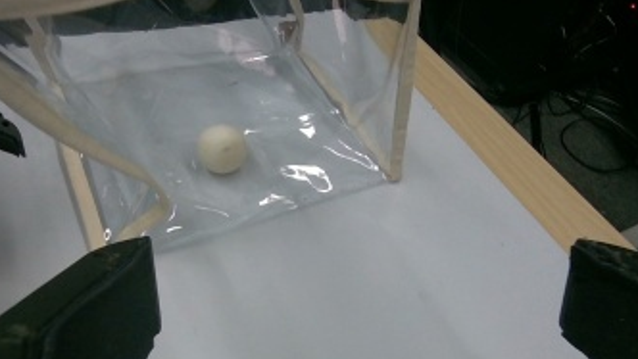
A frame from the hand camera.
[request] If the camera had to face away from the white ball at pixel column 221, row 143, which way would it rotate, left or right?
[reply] right
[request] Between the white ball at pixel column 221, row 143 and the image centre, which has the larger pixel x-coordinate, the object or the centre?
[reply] the centre
